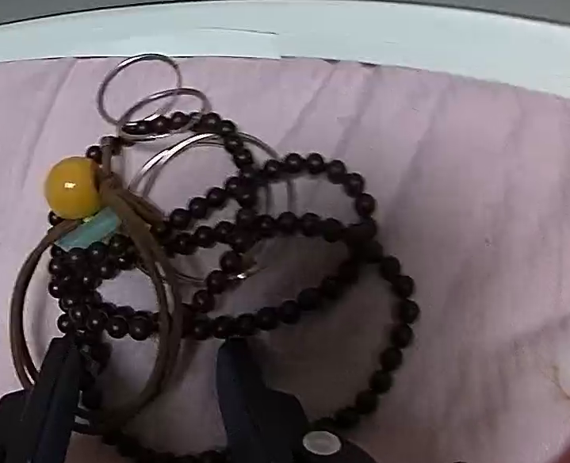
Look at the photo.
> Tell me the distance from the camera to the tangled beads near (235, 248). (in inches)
About 4.9 inches
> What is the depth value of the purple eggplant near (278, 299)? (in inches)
Not found
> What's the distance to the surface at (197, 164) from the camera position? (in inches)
About 5.4 inches
